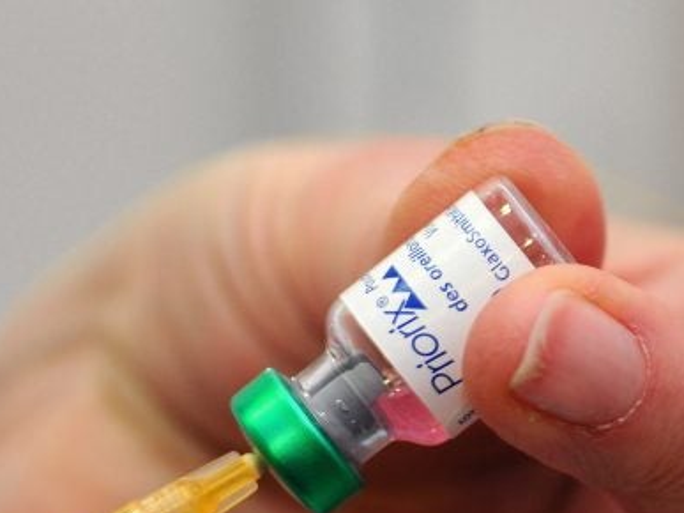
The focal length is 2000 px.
length of the vaccine vial at (x=395, y=347)	3 cm
measured distance the green vial cap at (x=294, y=443) to the white label at (x=437, y=303)	2 cm
distance from camera to the vaccine vial at (x=395, y=347)	18 cm
